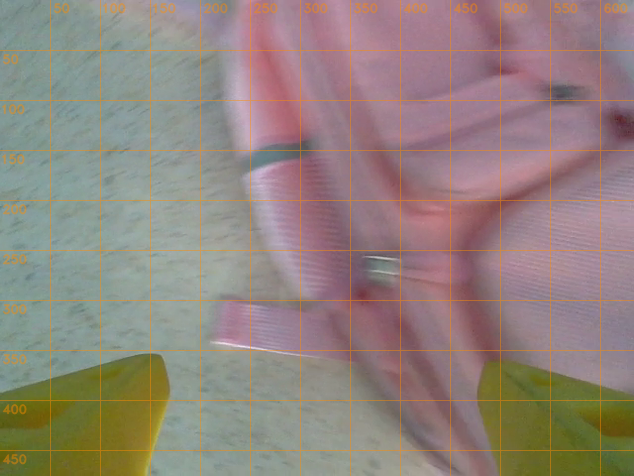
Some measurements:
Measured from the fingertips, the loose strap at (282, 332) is 14.5cm away.
